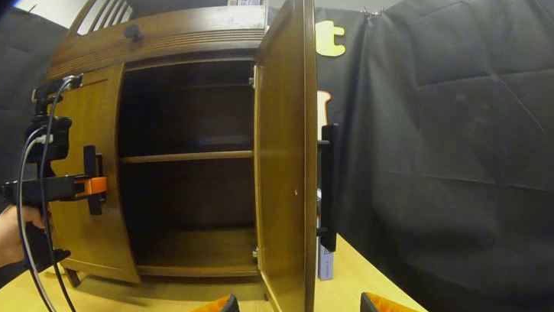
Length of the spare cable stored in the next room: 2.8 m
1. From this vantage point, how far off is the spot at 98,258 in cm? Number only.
37.3
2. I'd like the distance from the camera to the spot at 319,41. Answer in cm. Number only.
101.1
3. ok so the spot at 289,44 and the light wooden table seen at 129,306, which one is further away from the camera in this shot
light wooden table seen at 129,306
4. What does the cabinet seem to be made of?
Brown wood
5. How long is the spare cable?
The spare cable is 2.8 m long.
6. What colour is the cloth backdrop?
The cloth backdrop is black.
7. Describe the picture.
An open, empty wooden cabinet with one inner shelf stands on a light wooden surface in front of dark cloth, with a hand holding a black and orange device at the left.
